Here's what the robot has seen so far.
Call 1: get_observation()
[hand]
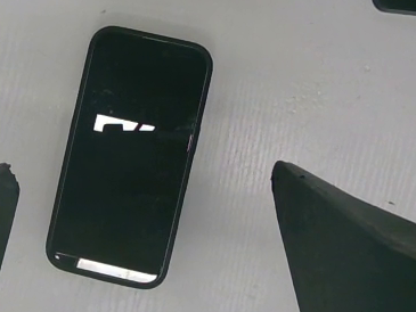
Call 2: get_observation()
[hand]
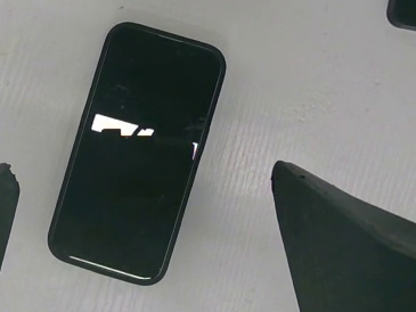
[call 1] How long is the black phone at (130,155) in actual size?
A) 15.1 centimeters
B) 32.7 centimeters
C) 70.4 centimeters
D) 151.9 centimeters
A)
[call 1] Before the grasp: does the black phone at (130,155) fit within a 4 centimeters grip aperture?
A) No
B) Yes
A)
